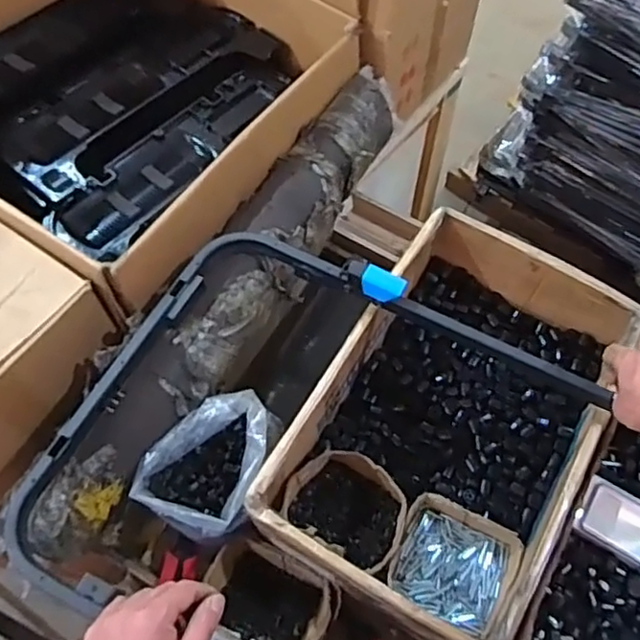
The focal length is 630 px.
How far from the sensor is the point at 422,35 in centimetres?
111.4

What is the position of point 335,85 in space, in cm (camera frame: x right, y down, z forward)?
(2.8, -37.2, 102.0)

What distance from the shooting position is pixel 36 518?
0.736 metres

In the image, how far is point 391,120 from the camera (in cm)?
107.3

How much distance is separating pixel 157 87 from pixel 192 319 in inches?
18.27

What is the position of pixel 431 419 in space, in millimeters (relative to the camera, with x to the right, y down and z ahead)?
(169, 149, 934)

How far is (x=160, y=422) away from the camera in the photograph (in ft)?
2.839

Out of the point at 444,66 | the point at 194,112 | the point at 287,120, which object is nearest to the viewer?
the point at 287,120

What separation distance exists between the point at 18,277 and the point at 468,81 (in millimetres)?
2076

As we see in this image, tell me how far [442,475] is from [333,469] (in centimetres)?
15.8

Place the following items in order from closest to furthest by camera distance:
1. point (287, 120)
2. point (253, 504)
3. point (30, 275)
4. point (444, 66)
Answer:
point (253, 504) < point (30, 275) < point (287, 120) < point (444, 66)

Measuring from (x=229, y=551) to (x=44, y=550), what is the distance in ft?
0.792

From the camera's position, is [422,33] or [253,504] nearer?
[253,504]

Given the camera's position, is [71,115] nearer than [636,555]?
No

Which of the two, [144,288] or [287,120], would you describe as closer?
[144,288]

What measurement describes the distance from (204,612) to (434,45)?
1021mm

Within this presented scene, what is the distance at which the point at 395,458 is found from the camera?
36.22 inches

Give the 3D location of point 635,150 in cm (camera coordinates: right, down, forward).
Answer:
(78.4, -41.9, 151.5)

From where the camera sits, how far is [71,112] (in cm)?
103.9

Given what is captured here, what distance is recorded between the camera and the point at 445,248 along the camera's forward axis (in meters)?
1.049

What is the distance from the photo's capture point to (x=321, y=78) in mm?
984

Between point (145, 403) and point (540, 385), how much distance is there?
576 mm

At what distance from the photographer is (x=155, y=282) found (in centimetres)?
87.1
